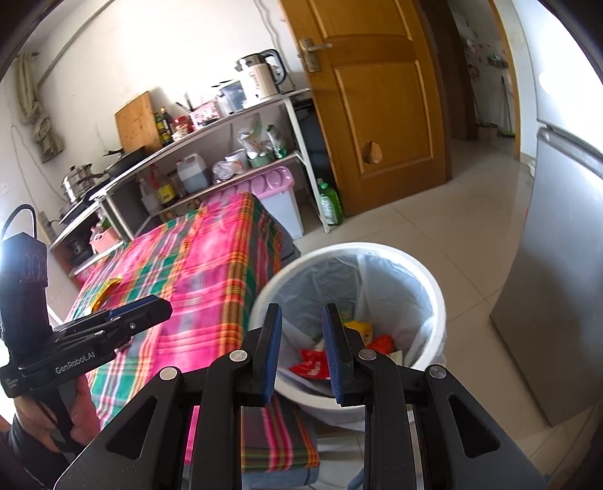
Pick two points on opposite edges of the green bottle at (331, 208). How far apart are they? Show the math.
Physical span ≈ 23.1 cm
Endpoints: (325, 182), (336, 225)
Span in pixels = √((336 - 325)² + (225 - 182)²) = 44 px
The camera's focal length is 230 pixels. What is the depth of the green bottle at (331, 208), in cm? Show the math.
Depth = focal length × physical span / span in pixels = 230 × 23.1 / 44 = 120.8 cm
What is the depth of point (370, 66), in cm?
80.8
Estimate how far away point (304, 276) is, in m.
0.359
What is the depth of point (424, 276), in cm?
26.0
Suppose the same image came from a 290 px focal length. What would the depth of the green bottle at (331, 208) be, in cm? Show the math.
Depth = focal length × physical span / span in pixels = 290 × 23.1 / 44 = 152.2 cm
